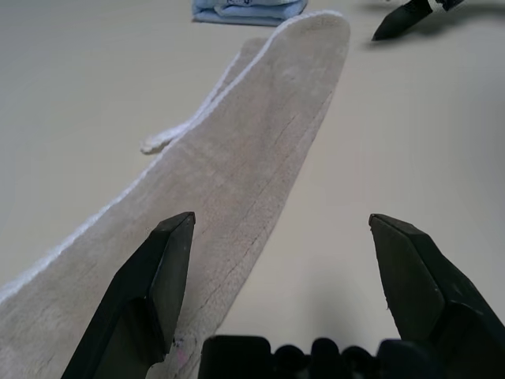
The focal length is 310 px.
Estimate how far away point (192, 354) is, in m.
0.17
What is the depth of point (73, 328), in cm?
18.3
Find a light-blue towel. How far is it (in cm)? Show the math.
Pixel: (249, 12)
Endpoints: (193, 13), (300, 13)
Size in the image = 300 - 193 = 107 px
Actual size ≈ 16.0 cm
Depth = focal length · actual size / size in the image = 310 · 16.0 / 107 = 46.4 cm
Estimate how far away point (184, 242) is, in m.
0.11
